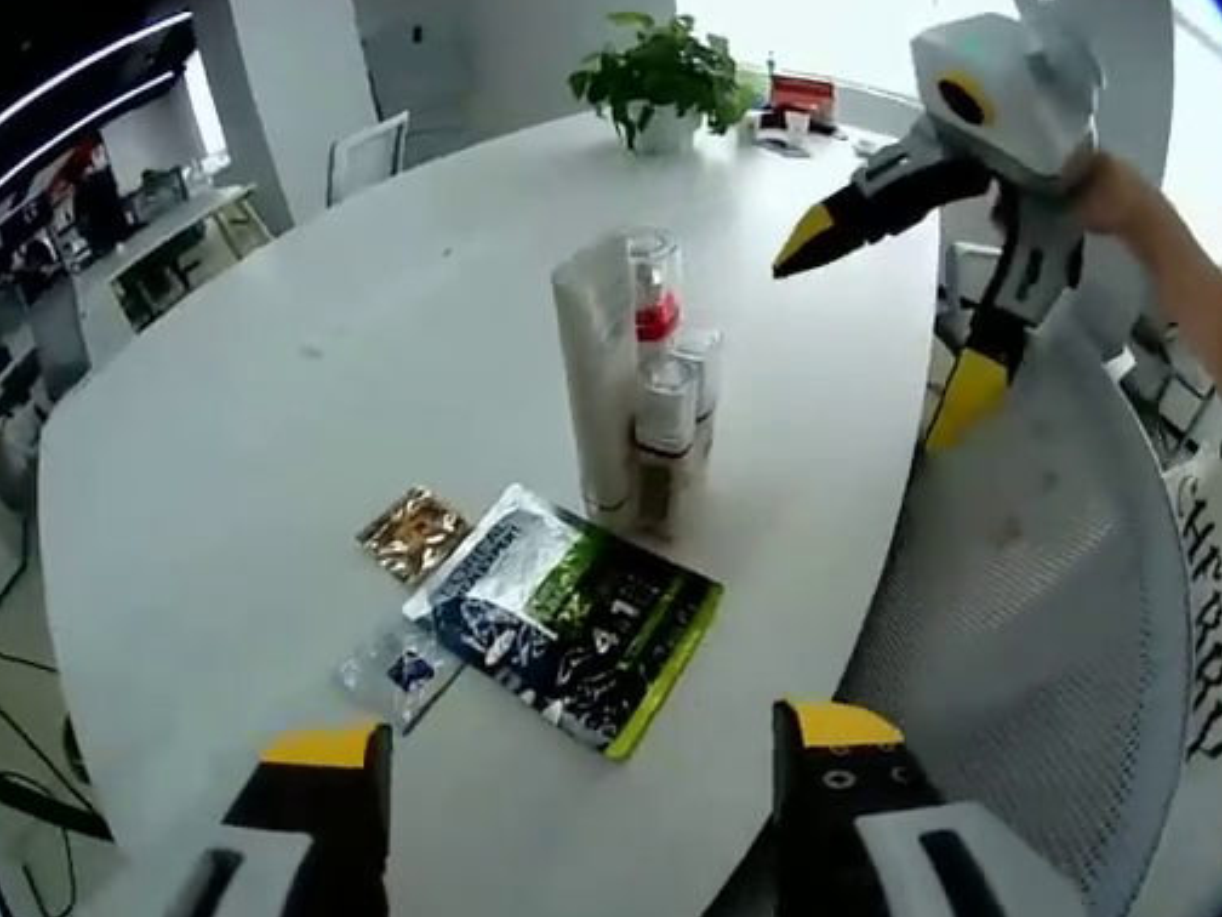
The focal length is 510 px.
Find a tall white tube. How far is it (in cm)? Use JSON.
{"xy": [595, 369], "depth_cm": 22.1}
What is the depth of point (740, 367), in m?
0.421
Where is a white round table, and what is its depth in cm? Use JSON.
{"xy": [316, 357], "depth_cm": 51.6}
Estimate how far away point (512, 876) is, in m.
0.193
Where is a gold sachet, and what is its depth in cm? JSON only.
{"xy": [413, 534], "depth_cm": 34.0}
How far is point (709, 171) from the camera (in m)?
0.838
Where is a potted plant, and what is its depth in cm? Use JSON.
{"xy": [660, 71], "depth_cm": 75.9}
